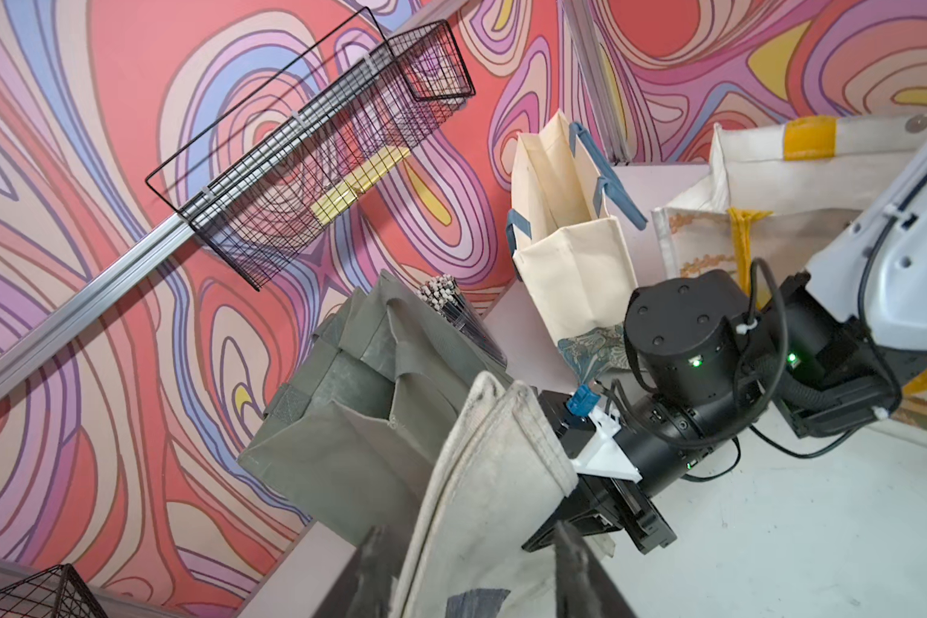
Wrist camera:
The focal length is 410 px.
Is the bag at (564, 237) less than 25 cm away from the gripper tips or not? -> nope
